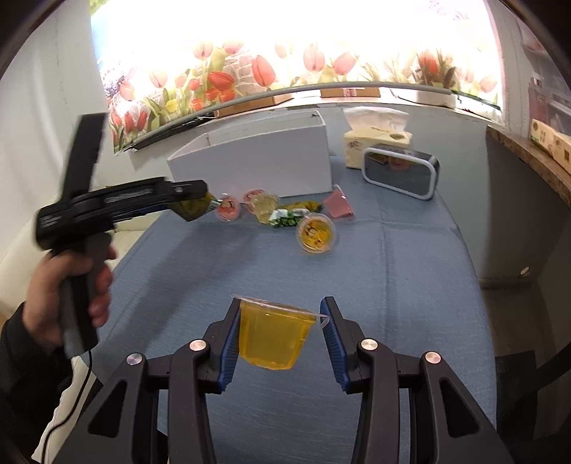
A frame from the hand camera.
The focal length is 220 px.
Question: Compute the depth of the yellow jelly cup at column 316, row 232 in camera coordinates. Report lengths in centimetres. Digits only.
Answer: 25.8

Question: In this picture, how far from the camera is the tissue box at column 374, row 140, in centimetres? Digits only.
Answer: 35.8

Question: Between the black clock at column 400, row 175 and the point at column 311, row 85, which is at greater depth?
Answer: point at column 311, row 85

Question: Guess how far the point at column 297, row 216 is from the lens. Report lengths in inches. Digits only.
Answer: 11.7

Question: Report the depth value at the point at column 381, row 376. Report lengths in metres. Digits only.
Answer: 0.056

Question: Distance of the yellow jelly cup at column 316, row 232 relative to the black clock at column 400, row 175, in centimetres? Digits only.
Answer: 19.4

